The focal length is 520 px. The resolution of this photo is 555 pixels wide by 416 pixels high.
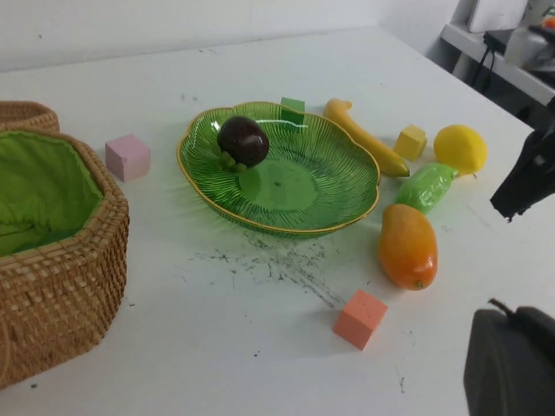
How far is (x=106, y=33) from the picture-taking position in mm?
778

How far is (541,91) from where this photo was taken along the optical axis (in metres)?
1.143

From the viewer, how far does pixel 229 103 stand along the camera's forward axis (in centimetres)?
79.5

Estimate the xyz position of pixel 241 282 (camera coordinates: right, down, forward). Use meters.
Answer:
(-0.037, 0.078, 0.543)

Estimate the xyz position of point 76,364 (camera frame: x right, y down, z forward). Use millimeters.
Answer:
(-163, 128, 436)

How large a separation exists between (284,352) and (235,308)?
0.066m

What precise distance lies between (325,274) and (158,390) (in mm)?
221

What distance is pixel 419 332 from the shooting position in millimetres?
545

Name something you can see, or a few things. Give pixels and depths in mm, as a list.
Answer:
- lemon [460,149]: 745 mm
- yellow cube [410,141]: 763 mm
- gourd [426,186]: 657 mm

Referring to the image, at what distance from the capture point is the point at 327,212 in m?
0.625

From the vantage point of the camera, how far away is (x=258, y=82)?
2.815 feet

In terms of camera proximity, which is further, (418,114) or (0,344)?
(418,114)

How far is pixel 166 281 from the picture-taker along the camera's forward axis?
523 millimetres

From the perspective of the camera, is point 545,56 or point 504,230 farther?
point 504,230

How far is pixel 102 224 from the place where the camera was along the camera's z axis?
390 mm

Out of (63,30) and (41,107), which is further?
(63,30)

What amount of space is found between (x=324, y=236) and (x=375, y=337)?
5.70 inches

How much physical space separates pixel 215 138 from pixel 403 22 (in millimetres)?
719
